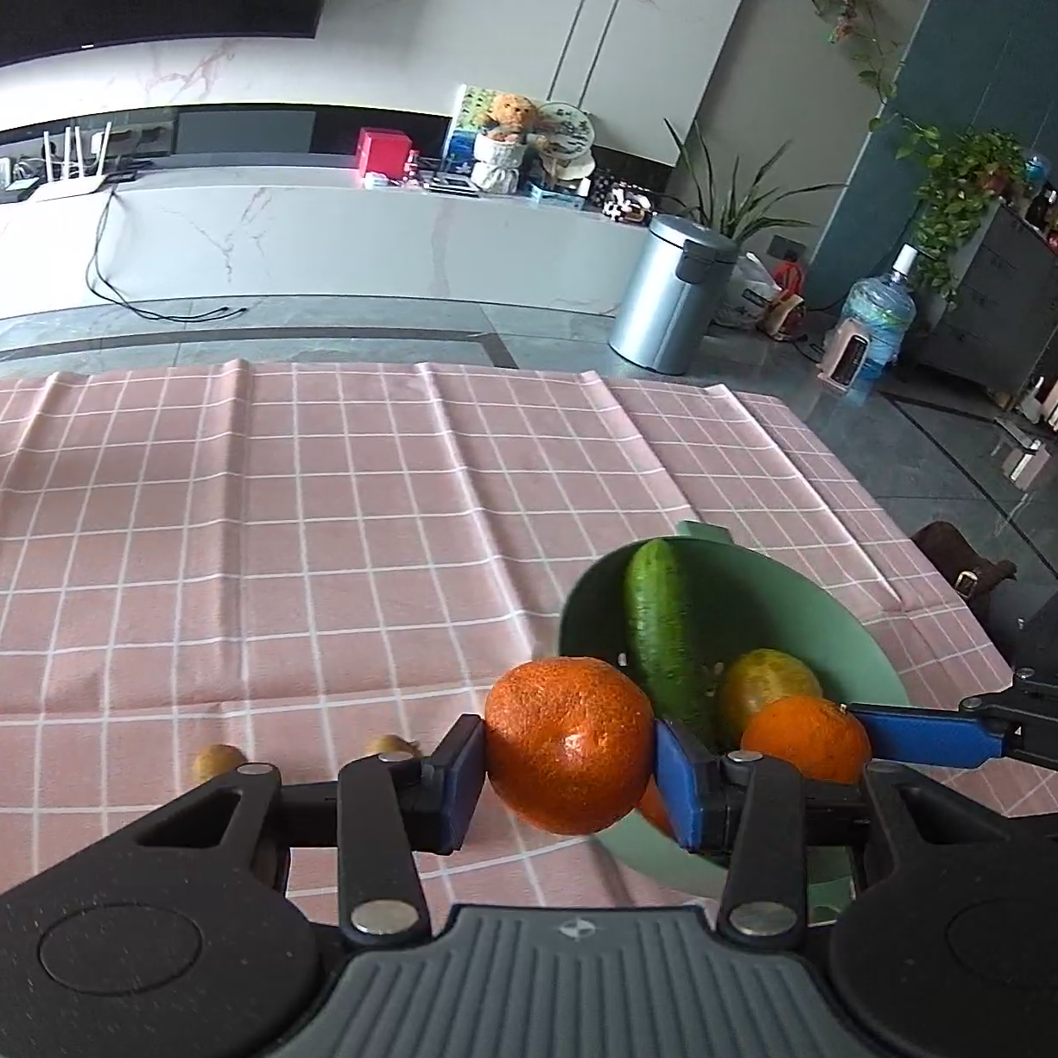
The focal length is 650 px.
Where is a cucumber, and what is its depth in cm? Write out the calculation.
Pixel: (666, 668)
Opposite edges: (628, 654), (692, 640)
Apparent span = √((692 − 628)² + (654 − 640)²) = 66 px
Physical span ≈ 3.1 cm
Depth = focal length × physical span ÷ apparent span = 650 × 3.1 ÷ 66 = 30.5 cm
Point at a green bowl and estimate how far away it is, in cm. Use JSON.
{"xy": [747, 602], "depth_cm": 36.6}
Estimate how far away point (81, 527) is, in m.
0.319
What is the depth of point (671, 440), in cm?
58.7
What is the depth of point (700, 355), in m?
1.891
